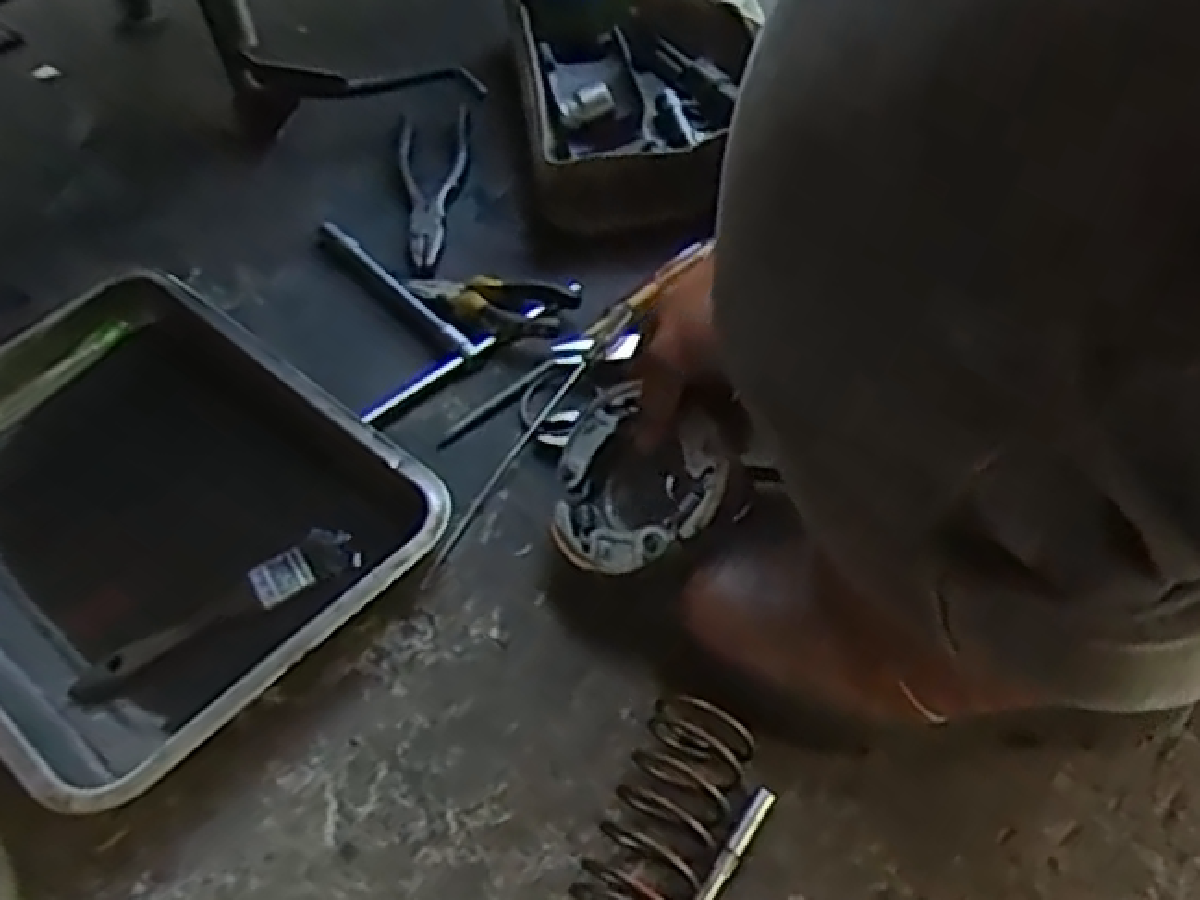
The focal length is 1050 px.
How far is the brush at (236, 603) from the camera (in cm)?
61.8
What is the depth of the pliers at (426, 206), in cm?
84.9
